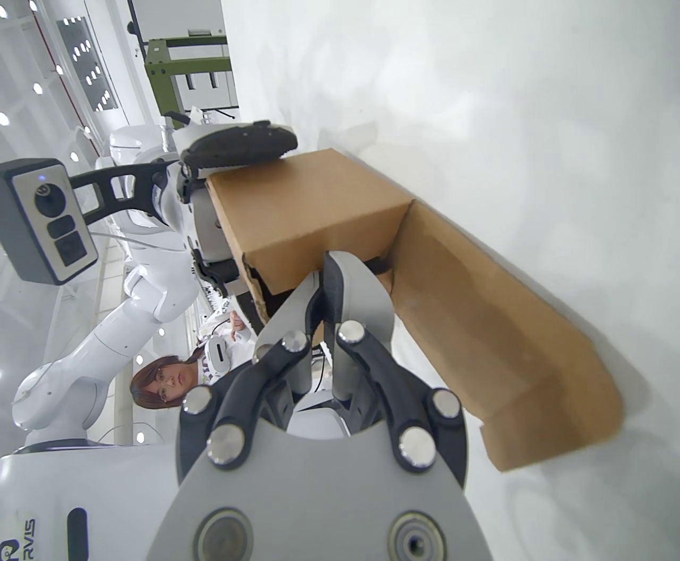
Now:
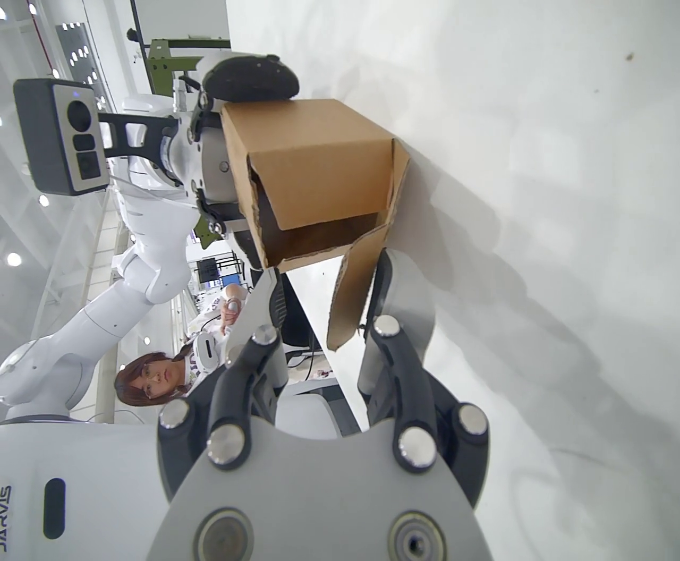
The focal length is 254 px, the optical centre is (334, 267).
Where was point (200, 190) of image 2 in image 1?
[196, 251]
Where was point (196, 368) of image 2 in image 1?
[209, 371]
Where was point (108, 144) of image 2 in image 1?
[94, 205]
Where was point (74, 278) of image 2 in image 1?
[88, 274]
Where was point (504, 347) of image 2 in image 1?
[541, 475]
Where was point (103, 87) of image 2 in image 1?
[107, 82]
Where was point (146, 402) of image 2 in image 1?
[162, 405]
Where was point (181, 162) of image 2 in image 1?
[175, 219]
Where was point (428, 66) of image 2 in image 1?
[472, 151]
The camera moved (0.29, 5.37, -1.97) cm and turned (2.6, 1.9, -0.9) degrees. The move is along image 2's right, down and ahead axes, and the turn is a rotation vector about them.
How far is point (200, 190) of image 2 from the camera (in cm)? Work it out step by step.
Same point in image 1: (196, 251)
Lens distortion: small
With the camera's turn undone = (196, 251) rotated by (-2.6, -1.9, 0.9) degrees = (185, 260)
Disparity in y = 260 − 190 = 70 px
Pixels from centre = 260 − 267 = -7 px
Depth = (focal length × move down − pixels from centre × move ahead) / disparity = (254 × 5.37 − (-7) × (-1.97)) / 70 = (1363.98 − 13.79) / 70 = 1350.19 / 70 = 19.3 cm
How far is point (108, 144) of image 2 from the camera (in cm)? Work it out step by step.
Same point in image 1: (94, 205)
Lens distortion: too large to triangulate
Estimated depth ≈ 18.0 cm
